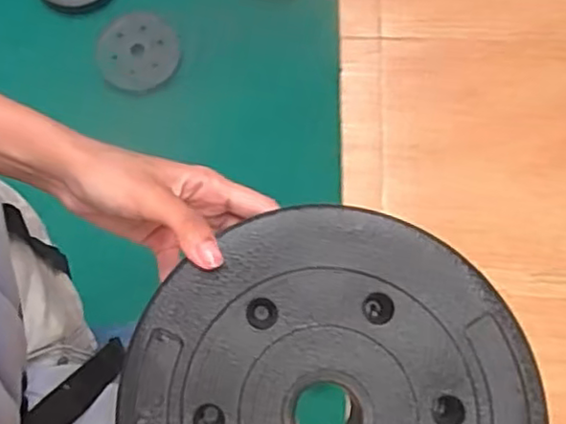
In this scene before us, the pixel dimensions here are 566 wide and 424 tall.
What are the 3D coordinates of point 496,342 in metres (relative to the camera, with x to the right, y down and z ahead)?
(0.095, 0.058, 0.312)

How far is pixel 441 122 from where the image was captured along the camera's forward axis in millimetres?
1356

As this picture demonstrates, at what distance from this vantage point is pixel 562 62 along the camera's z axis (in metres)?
1.382

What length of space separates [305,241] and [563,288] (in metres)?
1.145

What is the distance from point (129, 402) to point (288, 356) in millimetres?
76

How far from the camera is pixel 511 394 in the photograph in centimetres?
31.0

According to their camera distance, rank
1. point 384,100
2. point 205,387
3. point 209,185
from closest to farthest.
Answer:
point 205,387
point 209,185
point 384,100

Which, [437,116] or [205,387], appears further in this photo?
[437,116]

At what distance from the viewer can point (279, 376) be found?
30.6 cm

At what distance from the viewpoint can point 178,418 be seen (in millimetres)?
303

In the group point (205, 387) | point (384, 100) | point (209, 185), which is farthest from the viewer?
point (384, 100)

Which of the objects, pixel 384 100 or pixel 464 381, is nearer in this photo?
pixel 464 381

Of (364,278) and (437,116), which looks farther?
(437,116)

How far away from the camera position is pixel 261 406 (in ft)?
0.999

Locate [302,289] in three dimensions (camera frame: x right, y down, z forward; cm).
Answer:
(0.8, 3.6, 31.3)

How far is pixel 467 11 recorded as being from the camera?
54.89 inches

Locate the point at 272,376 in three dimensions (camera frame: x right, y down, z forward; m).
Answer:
(-0.006, 0.075, 0.306)

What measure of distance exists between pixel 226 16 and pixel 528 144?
672 mm

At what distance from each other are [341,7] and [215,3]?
275 mm

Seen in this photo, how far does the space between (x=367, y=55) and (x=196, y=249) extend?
1.137 m

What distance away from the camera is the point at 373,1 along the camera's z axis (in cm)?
138.7

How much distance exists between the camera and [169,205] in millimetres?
314

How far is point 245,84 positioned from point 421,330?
3.755 feet
